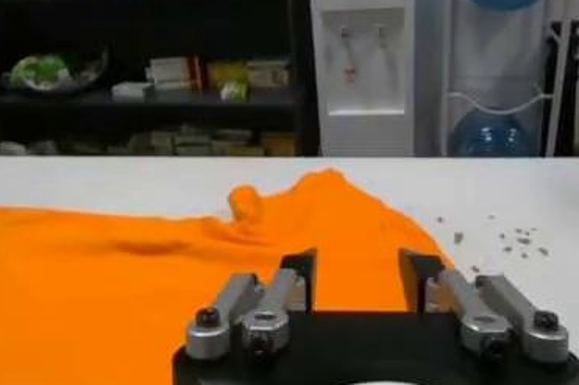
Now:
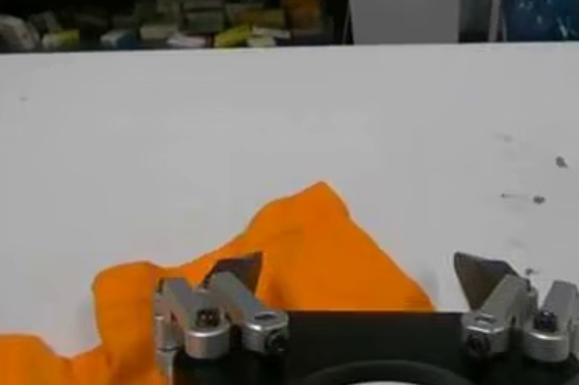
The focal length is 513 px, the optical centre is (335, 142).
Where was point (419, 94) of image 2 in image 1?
[361, 184]
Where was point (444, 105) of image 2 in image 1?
[376, 190]
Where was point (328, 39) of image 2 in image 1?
hidden
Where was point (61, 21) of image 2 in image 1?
[60, 148]
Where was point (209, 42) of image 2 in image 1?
hidden
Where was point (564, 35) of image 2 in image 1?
hidden
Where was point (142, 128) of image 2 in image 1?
[183, 200]
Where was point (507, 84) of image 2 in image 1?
[416, 180]
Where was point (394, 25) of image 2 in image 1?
hidden
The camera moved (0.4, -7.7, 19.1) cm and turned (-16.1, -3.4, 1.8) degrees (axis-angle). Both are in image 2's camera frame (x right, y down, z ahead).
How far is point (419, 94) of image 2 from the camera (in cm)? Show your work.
Same point in image 1: (361, 184)
Lens distortion: small
With the camera's turn undone = (361, 184) rotated by (16.1, 3.4, -1.8) degrees = (392, 37)
Disparity in y = 37 − 94 = -57 px
Pixels from centre = 37 − 142 = -105 px
Depth = (focal length × move down − pixels from centre × move ahead) / disparity = (513 × (-7.7) − (-105) × 19.1) / (-57) = (-3950.1 − (-2005.5)) / (-57) = -1944.6 / (-57) = 34.1 cm
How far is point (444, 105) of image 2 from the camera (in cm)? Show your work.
Same point in image 1: (376, 190)
Lens distortion: small
With the camera's turn undone = (376, 190) rotated by (16.1, 3.4, -1.8) degrees = (407, 43)
Disparity in y = 43 − 105 = -62 px
Pixels from centre = 43 − 142 = -99 px
Depth = (focal length × move down − pixels from centre × move ahead) / disparity = (513 × (-7.7) − (-99) × 19.1) / (-62) = (-3950.1 − (-1890.9)) / (-62) = -2059.2 / (-62) = 33.2 cm
